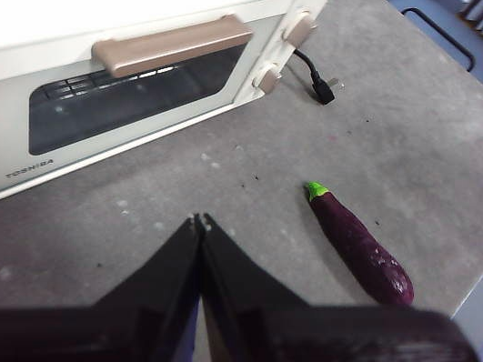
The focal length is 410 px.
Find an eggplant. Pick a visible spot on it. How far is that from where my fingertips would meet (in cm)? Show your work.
Where the fingertips would meet: at (202, 243), depth ≈ 12.3 cm
Eggplant: at (371, 264), depth ≈ 45.0 cm
Forward = object depth - fingertip depth = 45.0 - 12.3 = 32.7 cm
Right of the fingertips ≈ 18.5 cm
Down from the fingertips ≈ 10.0 cm
Total distance = √(forward² + right² + down²) = √(32.7² + 18.5² + 10.0²) = 38.9 cm
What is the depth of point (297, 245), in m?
0.470
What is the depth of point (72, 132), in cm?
35.7
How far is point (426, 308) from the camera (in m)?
0.474
